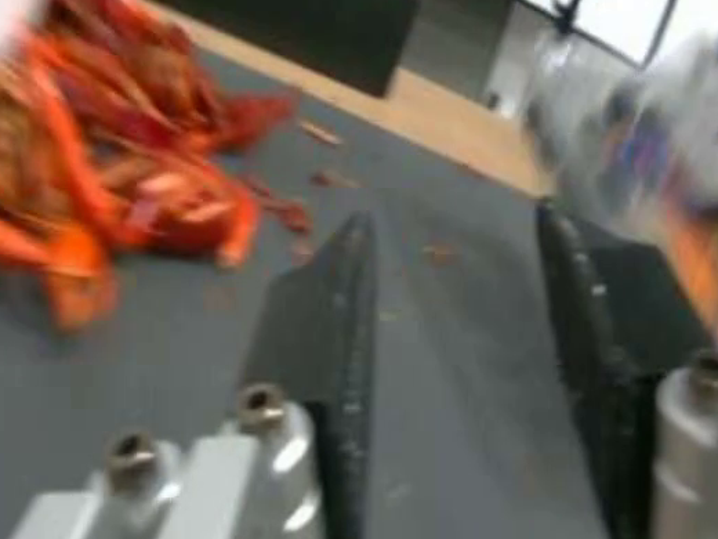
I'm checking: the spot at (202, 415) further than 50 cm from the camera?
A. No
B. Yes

A

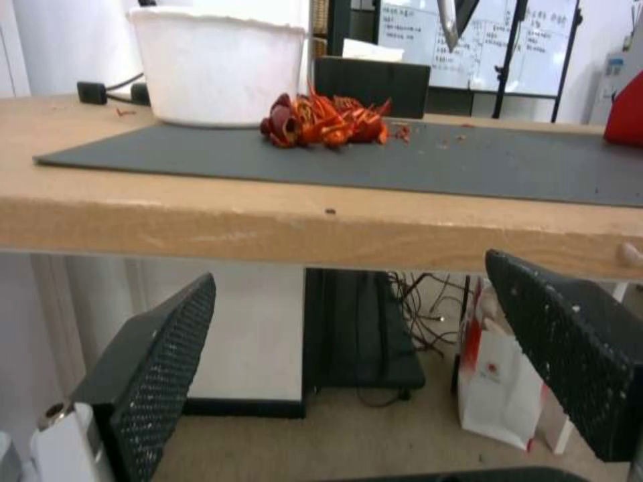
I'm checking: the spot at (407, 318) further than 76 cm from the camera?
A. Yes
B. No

A

